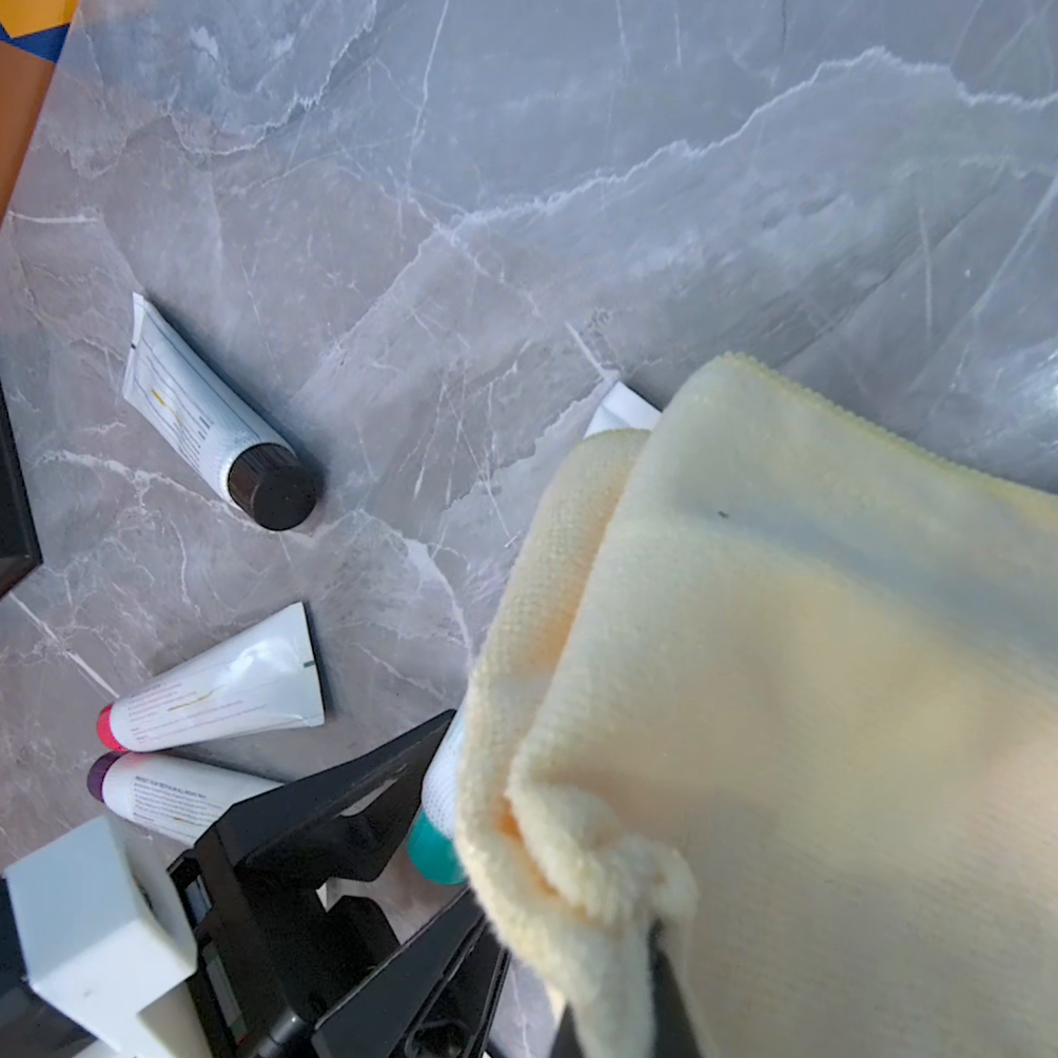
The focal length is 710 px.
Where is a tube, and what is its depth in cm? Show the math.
Position in the image: (173, 387)
Edges: (176, 449), (233, 393)
Size in the image = sqrt((233 - 176)^2 + (449 - 393)^2) = 80 px
Real size: about 3.4 cm
Distance from the camera = focal length * real size / size in the image = 710 * 3.4 / 80 = 30.2 cm
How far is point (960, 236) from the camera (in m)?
0.160
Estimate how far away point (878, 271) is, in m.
0.170
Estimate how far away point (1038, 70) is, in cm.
14.9
